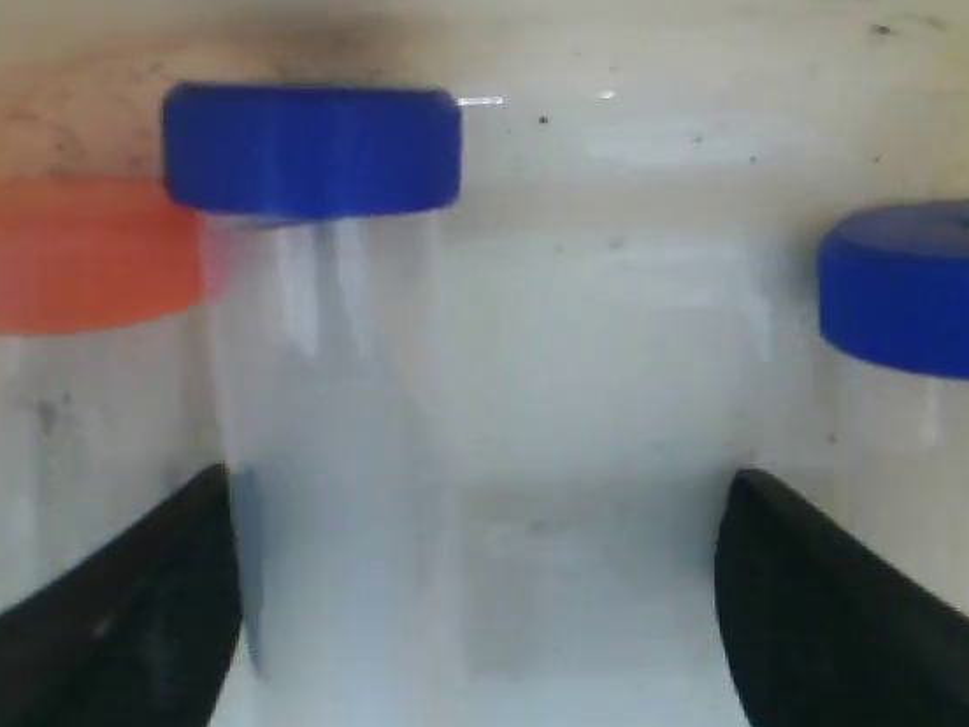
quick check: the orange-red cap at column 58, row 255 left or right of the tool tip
Left, that's it.
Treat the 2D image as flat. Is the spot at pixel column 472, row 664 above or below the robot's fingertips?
In the 2D image, the spot at pixel column 472, row 664 is below the robot's fingertips.
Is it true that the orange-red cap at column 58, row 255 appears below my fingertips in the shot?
No.
